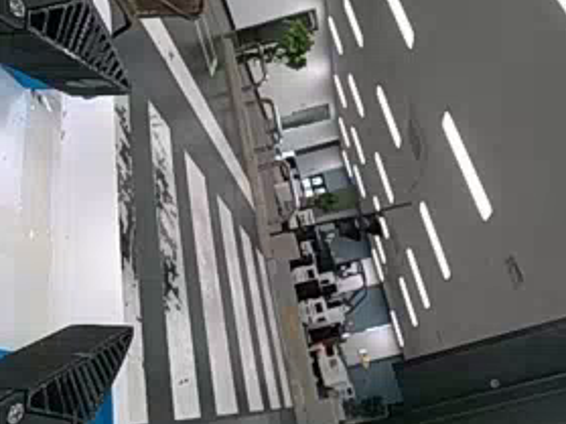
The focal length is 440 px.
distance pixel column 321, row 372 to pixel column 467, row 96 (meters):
6.63
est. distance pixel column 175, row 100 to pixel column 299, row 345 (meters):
4.75
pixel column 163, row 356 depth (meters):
2.51
